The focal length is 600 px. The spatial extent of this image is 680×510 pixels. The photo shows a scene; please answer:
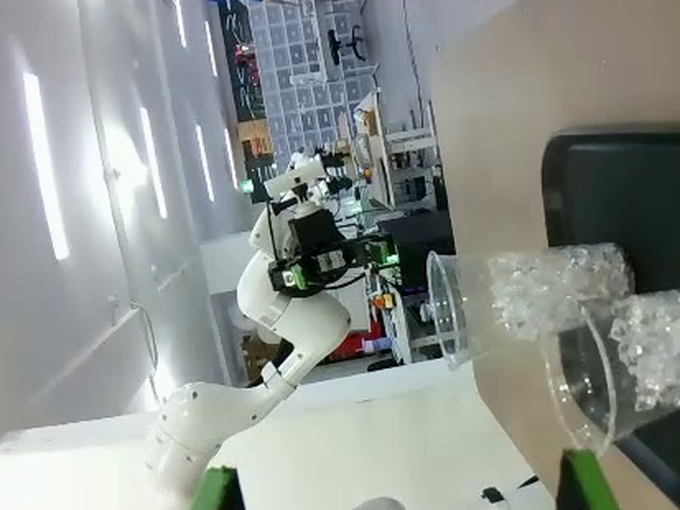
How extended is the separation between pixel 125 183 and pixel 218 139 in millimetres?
2702

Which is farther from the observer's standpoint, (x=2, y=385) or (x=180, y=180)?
(x=180, y=180)

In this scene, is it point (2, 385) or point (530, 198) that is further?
point (2, 385)

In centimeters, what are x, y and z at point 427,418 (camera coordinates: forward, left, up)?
(189.3, -28.9, -54.3)

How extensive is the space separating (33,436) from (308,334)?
74.54 inches

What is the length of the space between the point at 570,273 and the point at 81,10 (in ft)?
13.714

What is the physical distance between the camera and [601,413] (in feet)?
1.007

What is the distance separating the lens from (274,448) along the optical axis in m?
1.884

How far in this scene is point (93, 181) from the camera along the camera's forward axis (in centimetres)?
365.4

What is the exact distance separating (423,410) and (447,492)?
1.150 feet

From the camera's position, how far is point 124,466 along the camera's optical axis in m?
1.937

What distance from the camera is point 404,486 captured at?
1.934 metres

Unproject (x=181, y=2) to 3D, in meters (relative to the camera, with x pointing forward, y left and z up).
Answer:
(6.090, 1.782, 2.858)

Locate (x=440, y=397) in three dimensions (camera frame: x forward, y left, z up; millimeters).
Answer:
(1884, -330, -468)

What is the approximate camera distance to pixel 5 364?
237.2cm

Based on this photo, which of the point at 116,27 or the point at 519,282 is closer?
the point at 519,282

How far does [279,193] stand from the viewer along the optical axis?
2.485ft

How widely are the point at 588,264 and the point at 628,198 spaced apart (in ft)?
0.193

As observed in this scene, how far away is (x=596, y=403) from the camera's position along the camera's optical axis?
0.317m

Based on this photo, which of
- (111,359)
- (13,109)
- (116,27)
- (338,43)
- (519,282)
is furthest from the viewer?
(338,43)

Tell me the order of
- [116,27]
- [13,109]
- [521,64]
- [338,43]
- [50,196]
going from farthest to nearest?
[338,43] > [116,27] > [50,196] > [13,109] > [521,64]

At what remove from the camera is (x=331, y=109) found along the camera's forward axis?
641.0 centimetres

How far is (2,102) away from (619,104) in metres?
3.062
